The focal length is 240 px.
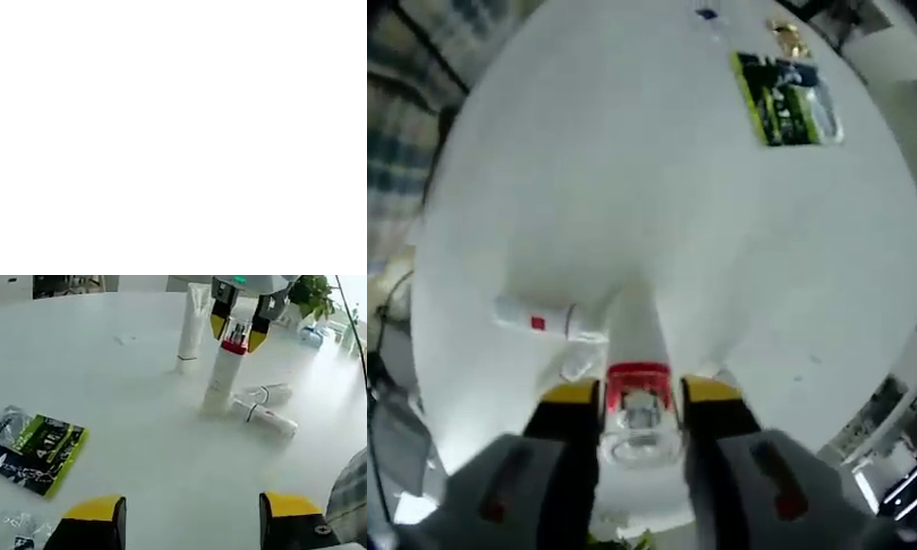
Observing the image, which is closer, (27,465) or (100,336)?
(27,465)

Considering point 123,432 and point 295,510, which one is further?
point 123,432

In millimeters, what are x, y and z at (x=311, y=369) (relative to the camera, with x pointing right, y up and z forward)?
(389, 124, 649)

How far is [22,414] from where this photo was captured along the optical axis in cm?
30.8

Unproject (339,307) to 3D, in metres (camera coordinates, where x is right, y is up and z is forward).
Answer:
(1.555, 1.009, 1.840)

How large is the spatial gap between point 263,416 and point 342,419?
0.799ft

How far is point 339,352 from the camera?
2.985 ft

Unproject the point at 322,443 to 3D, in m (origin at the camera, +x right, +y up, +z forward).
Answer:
(0.249, -0.063, 0.378)

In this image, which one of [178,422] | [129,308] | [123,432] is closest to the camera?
[123,432]

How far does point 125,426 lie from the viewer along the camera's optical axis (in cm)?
34.1

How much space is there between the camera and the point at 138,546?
210 mm

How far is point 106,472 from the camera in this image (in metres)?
0.273

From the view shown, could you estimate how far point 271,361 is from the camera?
0.630 meters

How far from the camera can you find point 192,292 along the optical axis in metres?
0.385

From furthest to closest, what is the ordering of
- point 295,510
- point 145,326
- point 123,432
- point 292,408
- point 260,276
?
point 145,326
point 292,408
point 123,432
point 260,276
point 295,510

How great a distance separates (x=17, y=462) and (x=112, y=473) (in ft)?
0.416

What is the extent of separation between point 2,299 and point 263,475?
2.379m

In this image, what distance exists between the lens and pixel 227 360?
332 millimetres

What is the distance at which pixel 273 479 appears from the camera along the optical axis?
0.305 meters

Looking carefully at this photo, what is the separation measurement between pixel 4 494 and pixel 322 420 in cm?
54.7

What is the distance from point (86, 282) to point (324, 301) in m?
3.568

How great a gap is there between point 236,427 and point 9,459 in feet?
1.111

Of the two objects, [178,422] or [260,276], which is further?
[178,422]
